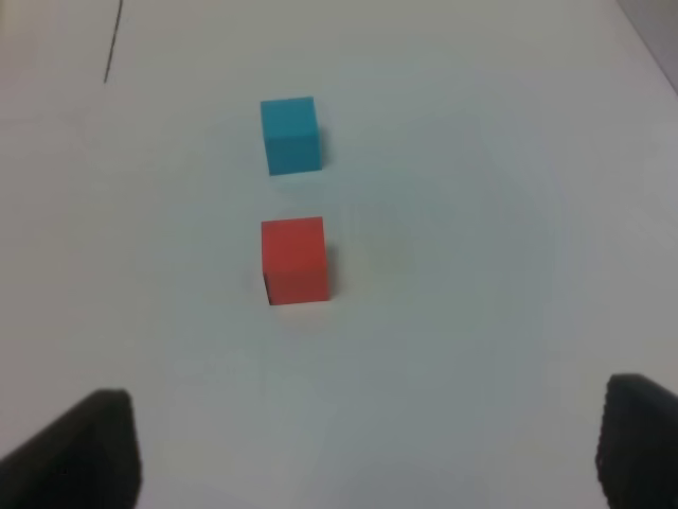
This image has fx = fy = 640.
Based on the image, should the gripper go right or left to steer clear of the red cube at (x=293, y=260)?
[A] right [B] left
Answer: A
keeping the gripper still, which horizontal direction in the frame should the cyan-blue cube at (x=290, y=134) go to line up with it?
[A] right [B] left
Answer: A
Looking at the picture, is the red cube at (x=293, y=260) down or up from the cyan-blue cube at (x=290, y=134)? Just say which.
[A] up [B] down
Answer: B
